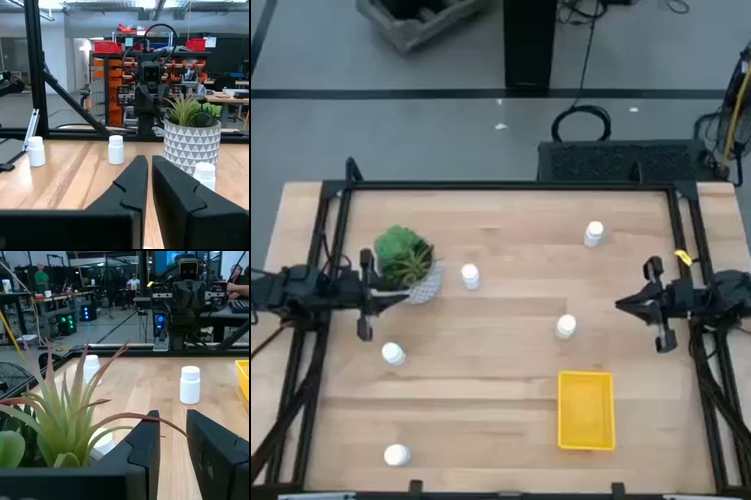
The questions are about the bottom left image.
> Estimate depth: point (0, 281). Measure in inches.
The camera is 159.5 inches from point (0, 281).
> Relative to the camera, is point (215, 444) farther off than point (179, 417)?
no
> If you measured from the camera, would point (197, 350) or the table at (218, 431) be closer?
I'd say the table at (218, 431).
